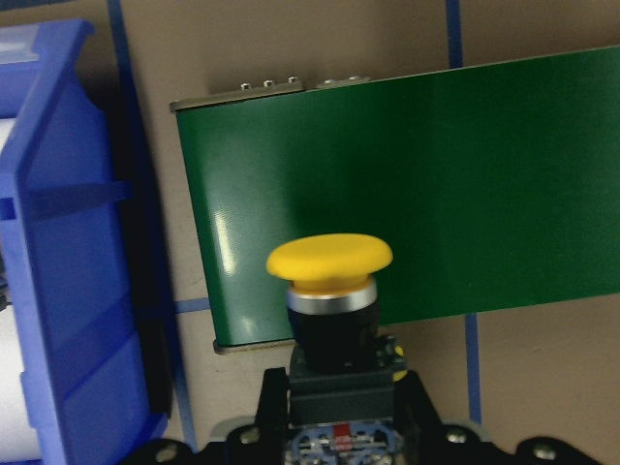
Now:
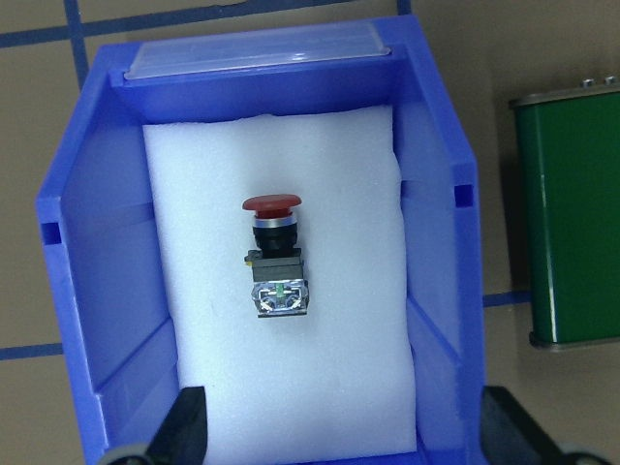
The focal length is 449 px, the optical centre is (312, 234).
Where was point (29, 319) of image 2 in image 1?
out of view
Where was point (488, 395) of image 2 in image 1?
on the gripper
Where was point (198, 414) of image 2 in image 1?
on the gripper
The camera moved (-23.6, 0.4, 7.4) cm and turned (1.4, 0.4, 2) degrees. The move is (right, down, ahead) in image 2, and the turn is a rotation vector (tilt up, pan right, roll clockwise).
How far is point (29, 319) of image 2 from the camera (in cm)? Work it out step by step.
Match in image 1: out of view, so can't triangulate
Depth by eye ≈ 33.1 cm
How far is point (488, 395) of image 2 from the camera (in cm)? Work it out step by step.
Match in image 1: it moves with the camera, so can't triangulate
Depth by eye ≈ 13.9 cm
